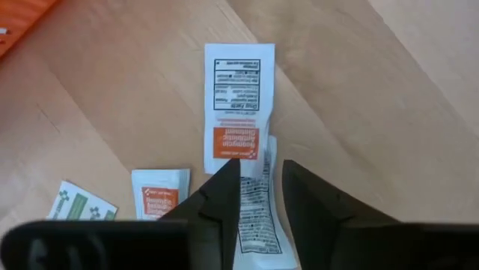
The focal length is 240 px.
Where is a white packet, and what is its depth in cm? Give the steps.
Position in the image: (238, 63)
Edge pixels: (205, 110), (272, 110)
Span in pixels = 272 − 205 = 67 px
Physical span ≈ 3.2 cm
Depth = focal length × physical span ÷ span in pixels = 240 × 3.2 ÷ 67 = 11.5 cm
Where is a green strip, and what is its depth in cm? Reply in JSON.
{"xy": [80, 199], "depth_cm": 12.9}
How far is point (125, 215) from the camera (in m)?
0.126
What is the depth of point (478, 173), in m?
0.105
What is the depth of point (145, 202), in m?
0.124
